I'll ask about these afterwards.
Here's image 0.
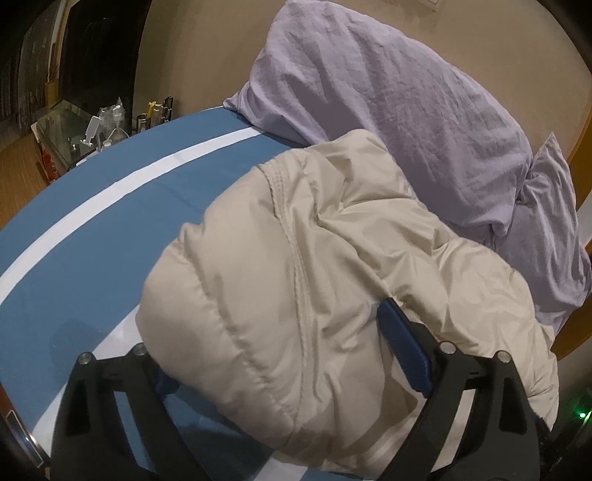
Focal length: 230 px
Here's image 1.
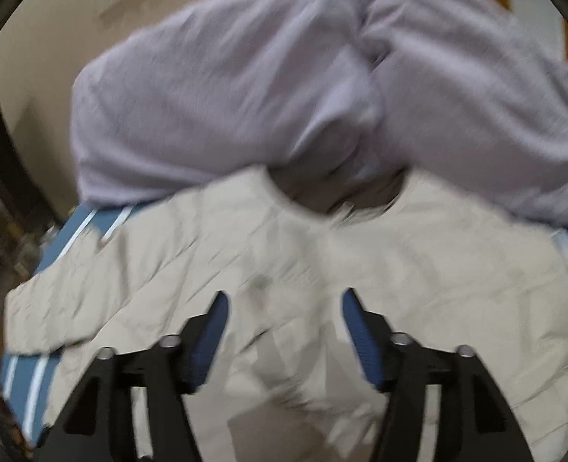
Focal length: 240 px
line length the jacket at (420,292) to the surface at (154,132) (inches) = 15.1
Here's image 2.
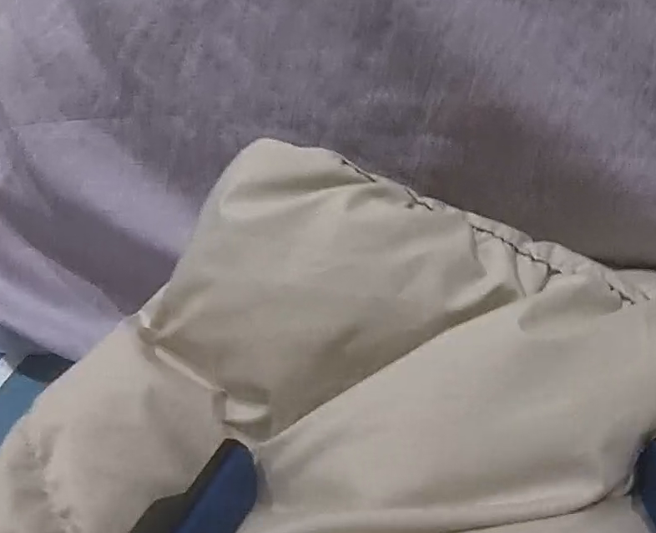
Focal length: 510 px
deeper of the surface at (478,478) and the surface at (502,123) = surface at (502,123)
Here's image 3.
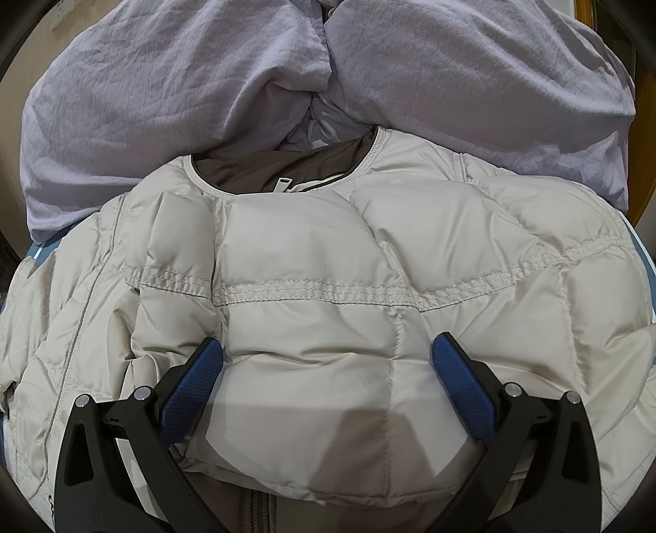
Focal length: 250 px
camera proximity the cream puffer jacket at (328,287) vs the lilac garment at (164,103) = cream puffer jacket
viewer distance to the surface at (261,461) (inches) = 2.7
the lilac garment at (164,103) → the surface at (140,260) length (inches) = 7.8
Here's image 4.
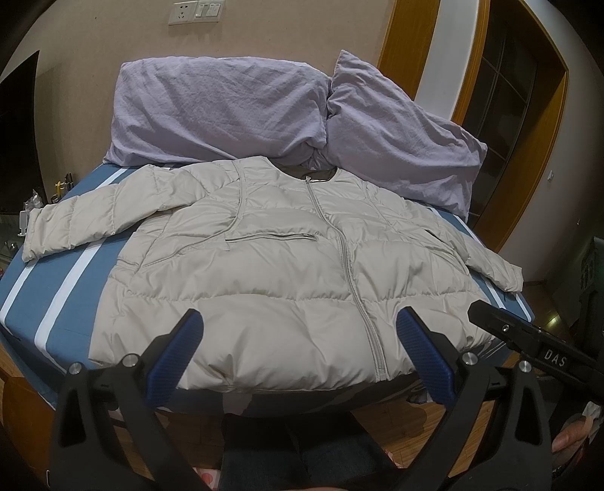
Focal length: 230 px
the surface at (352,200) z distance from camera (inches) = 19.8
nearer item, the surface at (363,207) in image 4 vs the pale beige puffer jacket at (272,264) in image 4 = pale beige puffer jacket at (272,264) in image 4
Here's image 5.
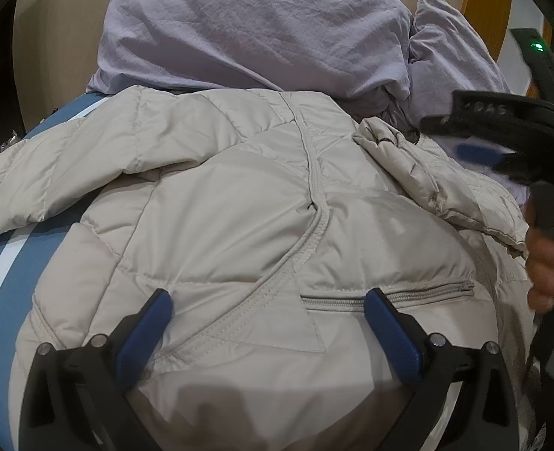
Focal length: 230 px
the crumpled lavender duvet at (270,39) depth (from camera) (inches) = 10.9
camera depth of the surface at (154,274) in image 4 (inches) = 8.9
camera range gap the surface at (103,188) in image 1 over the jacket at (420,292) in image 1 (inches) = 7.1
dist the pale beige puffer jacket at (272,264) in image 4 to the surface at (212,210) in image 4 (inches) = 6.1
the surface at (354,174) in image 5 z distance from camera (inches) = 7.9
